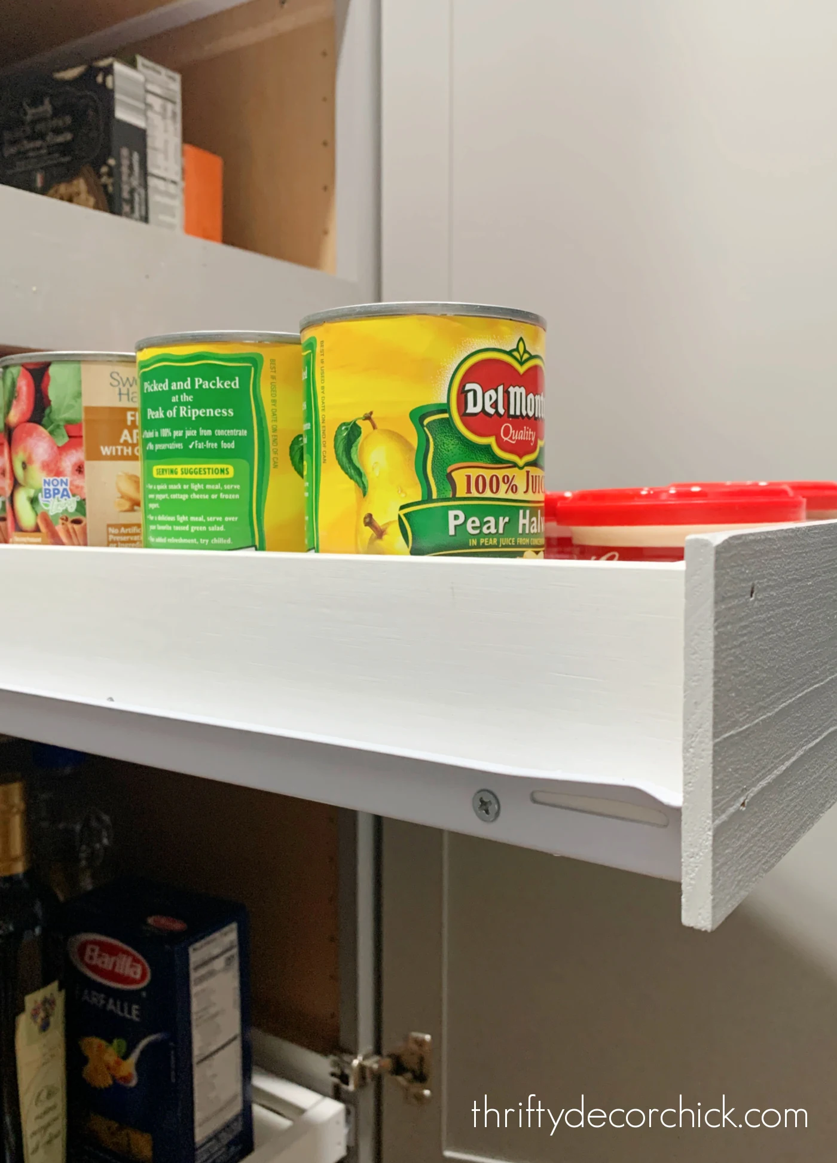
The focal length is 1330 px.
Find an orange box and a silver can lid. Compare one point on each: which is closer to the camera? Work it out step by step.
Orange box: pixel (202, 193), depth ≈ 70.2 cm
Silver can lid: pixel (421, 310), depth ≈ 43.3 cm
Comparison: 43.3 < 70.2
Answer: silver can lid
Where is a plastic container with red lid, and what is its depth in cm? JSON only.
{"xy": [660, 519], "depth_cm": 46.6}
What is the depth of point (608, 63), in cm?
65.4
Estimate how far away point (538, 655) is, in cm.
39.5
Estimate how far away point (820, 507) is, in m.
0.511
